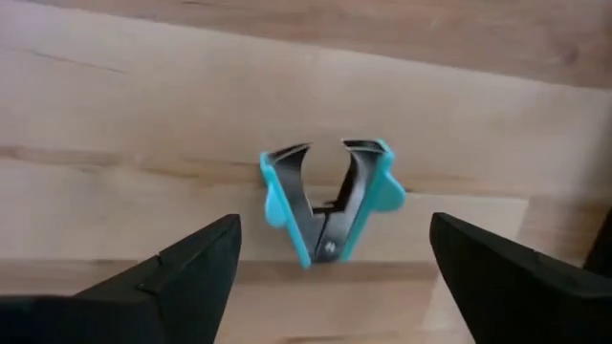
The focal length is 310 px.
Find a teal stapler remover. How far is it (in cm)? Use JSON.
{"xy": [323, 227], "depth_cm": 12.6}
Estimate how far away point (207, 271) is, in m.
0.08
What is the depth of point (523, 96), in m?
0.14
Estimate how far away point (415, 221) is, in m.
0.15
